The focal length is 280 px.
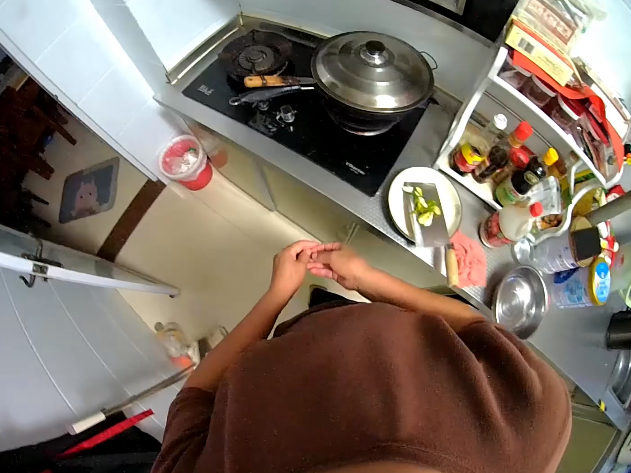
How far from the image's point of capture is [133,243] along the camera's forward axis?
5.128ft

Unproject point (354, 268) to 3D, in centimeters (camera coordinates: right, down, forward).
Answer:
(6.6, 5.4, 46.8)

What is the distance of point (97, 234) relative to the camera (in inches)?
59.32

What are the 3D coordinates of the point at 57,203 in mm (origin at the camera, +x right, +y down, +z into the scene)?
(-2293, -278, 1678)

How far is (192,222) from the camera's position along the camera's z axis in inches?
63.36

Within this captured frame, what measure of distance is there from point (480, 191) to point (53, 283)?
1866mm

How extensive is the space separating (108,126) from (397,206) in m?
1.33

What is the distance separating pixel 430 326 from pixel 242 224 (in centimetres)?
140.3

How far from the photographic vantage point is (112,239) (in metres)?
1.55

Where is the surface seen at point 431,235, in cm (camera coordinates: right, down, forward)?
(27.9, -0.1, 62.5)

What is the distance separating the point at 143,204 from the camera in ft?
5.24

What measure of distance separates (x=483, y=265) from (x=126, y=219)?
1951 millimetres

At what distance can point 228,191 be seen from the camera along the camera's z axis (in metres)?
1.55

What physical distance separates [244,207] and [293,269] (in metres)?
1.13

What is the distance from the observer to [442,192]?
0.67 m

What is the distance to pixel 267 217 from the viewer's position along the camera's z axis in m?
1.52

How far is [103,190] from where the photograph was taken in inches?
64.12
